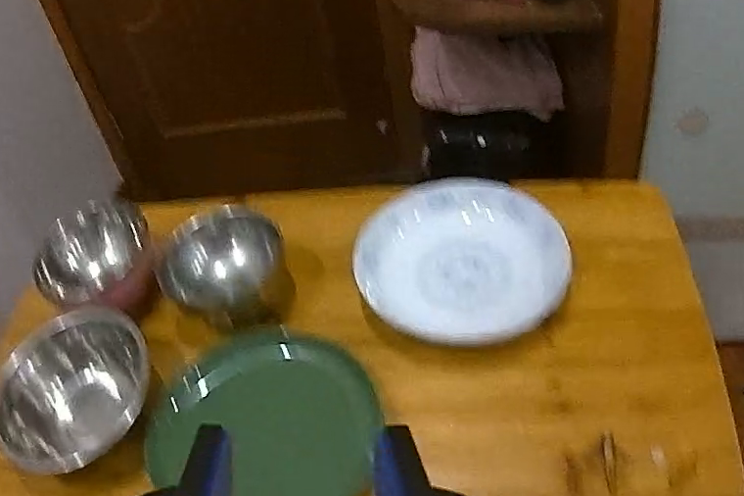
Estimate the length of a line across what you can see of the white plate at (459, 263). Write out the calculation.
True size ≈ 18.0 cm
Opposite edges: (353, 262), (571, 262)
Size in pixels = 571 − 353 = 218 px
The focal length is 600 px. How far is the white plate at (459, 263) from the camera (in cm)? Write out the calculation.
Distance from the camera = focal length × true size ÷ size in pixels = 600 × 18.0 ÷ 218 = 49.5 cm
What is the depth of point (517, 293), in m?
0.46
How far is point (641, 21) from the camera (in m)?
0.61
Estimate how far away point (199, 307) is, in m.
0.47
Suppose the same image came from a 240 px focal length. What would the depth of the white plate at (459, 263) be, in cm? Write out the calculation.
Distance from the camera = focal length × true size ÷ size in pixels = 240 × 18.0 ÷ 218 = 19.8 cm
